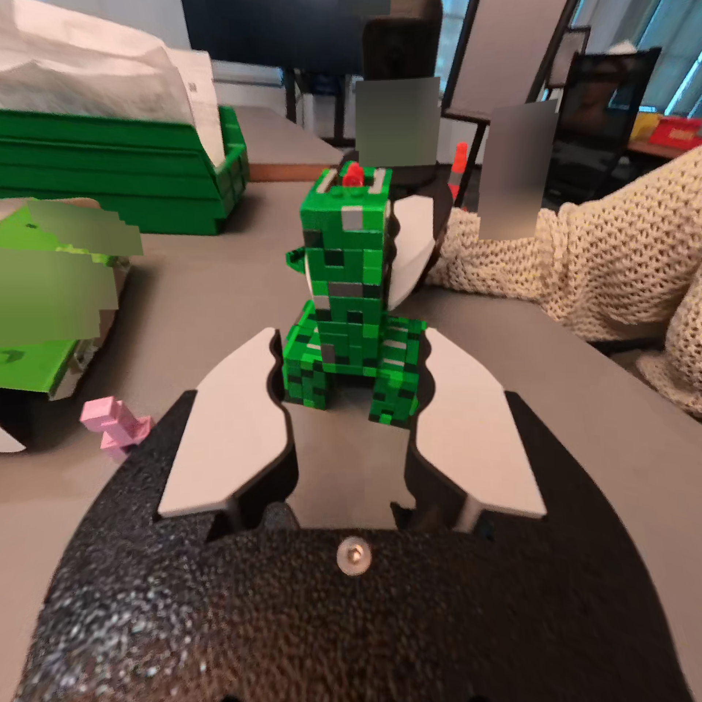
[INFO] distance camera to the spot at <348, 222>: 4.5 inches
[INFO] lens-to-spot at <290, 114> distance: 90.5 inches
[INFO] the spot at <607, 666> z distance from camera: 1.5 inches
[INFO] the spot at <616, 238> / the spot at <603, 376> distance: 5.6 inches
[INFO] the spot at <625, 21> camera range: 142.1 inches
[INFO] the spot at <595, 433> z distance from camera: 8.6 inches
[INFO] camera-to-spot at <603, 376> distance: 10.4 inches
